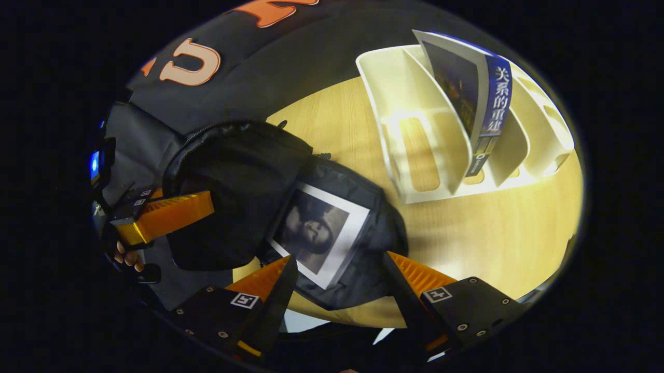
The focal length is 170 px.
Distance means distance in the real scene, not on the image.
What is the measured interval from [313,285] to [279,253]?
0.11 m

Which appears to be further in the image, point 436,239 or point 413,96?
point 413,96

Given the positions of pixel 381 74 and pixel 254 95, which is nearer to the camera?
pixel 381 74

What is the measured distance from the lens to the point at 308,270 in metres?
0.27

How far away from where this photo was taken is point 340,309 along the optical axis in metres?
0.21

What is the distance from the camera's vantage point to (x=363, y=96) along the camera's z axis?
0.40 metres

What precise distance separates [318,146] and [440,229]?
345 mm

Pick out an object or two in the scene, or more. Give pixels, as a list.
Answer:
- black fabric schoolbag (238,181)

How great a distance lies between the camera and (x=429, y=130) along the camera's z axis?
266 millimetres

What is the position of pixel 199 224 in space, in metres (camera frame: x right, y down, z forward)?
(-0.161, 0.046, 0.147)

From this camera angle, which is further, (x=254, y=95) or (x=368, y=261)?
(x=254, y=95)

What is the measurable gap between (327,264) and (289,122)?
539 mm

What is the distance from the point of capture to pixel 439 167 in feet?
0.76

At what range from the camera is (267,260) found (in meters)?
0.31

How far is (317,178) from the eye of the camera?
30.8cm

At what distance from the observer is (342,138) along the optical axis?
0.38 meters

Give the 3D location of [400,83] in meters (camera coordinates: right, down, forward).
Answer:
(0.123, -0.227, 0.227)

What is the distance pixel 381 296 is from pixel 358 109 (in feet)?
1.52
